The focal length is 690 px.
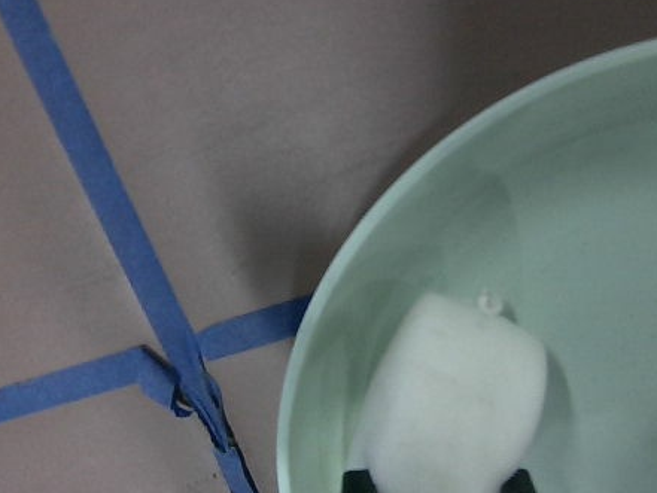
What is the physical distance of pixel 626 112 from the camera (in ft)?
0.47

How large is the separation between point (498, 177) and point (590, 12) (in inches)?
1.67

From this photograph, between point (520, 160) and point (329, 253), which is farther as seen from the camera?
point (329, 253)

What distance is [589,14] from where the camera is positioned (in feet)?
0.50

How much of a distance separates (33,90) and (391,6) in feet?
0.29

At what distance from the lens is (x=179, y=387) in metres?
0.19

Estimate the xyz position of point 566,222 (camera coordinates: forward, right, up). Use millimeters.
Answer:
(160, 56, 6)

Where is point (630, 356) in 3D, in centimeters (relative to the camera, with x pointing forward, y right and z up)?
(16.8, 7.6, -2.8)

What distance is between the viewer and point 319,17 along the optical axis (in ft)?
0.52

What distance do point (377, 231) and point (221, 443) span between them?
87mm

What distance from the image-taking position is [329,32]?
160 millimetres

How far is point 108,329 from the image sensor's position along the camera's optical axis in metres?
0.19

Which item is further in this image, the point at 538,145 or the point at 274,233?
the point at 274,233

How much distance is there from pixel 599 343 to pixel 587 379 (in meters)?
0.01

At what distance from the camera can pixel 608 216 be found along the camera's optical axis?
159mm

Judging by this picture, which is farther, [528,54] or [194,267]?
[194,267]

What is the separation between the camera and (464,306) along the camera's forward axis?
0.15 m

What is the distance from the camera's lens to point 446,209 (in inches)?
6.01

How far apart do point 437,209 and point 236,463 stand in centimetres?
9.6

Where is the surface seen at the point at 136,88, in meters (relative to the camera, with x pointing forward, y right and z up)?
(0.169, -0.045, 0.037)

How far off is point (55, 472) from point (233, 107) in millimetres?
118
